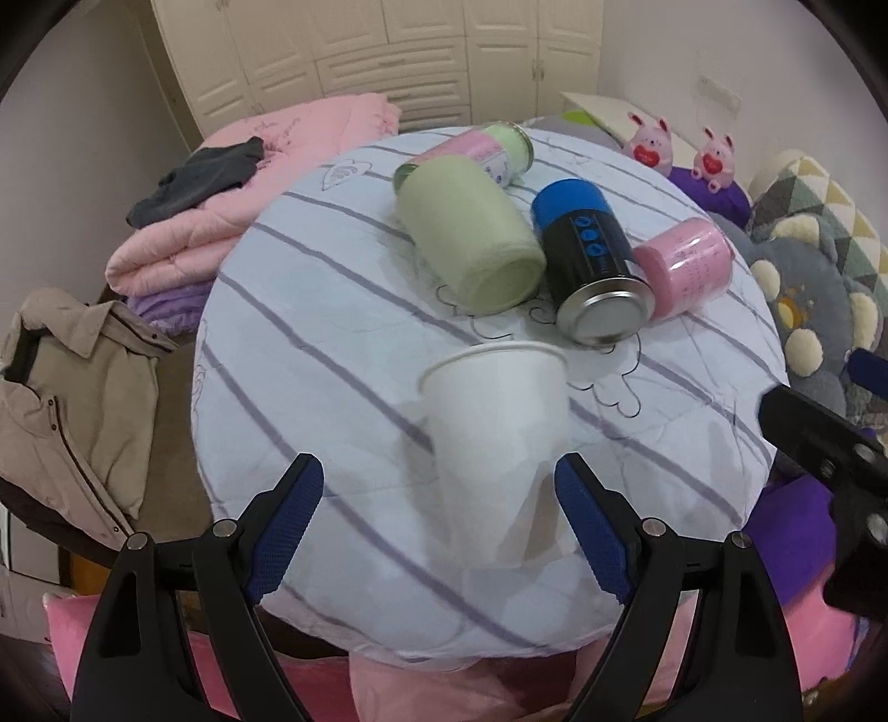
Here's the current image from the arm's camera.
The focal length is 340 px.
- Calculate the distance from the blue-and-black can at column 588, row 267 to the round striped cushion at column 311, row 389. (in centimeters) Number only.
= 18.3
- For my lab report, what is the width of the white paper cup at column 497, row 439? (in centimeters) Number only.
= 5.4
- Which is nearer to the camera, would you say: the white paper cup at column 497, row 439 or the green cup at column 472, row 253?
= white paper cup
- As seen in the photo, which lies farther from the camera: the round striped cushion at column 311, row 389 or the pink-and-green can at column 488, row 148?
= pink-and-green can
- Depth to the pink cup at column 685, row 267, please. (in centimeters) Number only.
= 17.4
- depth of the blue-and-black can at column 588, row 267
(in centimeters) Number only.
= 17.2
